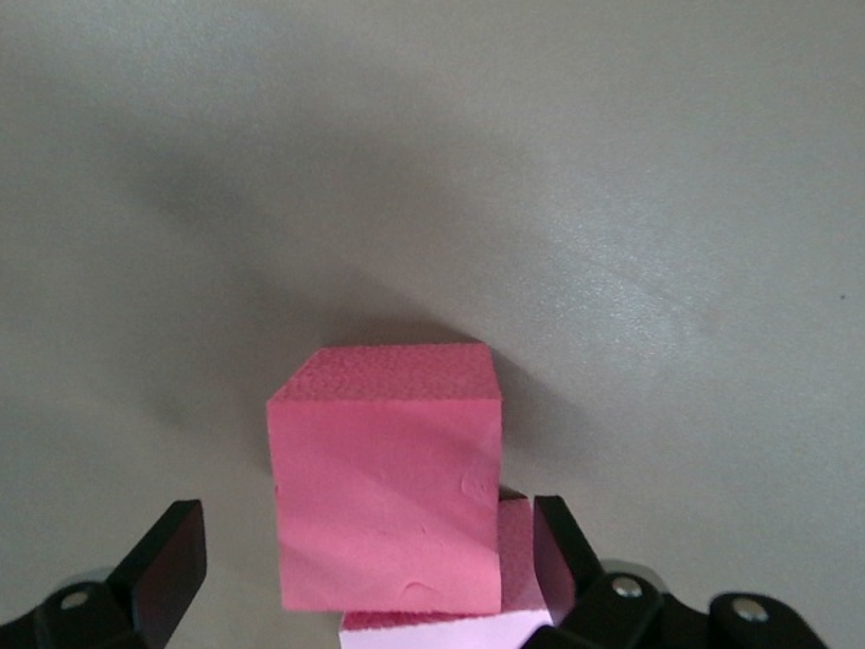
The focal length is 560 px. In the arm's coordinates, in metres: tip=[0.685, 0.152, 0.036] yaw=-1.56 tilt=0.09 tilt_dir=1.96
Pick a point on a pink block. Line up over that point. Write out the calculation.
Pink block: pixel (439, 628)
Going straight down, the gripper lands at: (369, 508)
Gap right in the picture ≈ 0.021 m
Gap up in the picture ≈ -0.023 m
Picture right, in the arm's axes = (cos(yaw), sin(yaw)) = (cos(-1.56), sin(-1.56)) = (0.011, -1.000)
Picture up, in the arm's axes = (-sin(yaw), cos(yaw)) = (1.000, 0.011)
Move = gap right × picture right + gap up × picture up = 0.021 × (0.011, -1.000) + (-0.023) × (1.000, 0.011) = (-0.023, -0.021) m
Goal = tip + move = (0.685, 0.152) + (-0.023, -0.021) = (0.662, 0.131) m
Length of the move = √((-0.023)² + (-0.021)²) = 0.031 m
Lined up to begin with (within 0.02 m)? 0.031 ≥ 0.02, so no
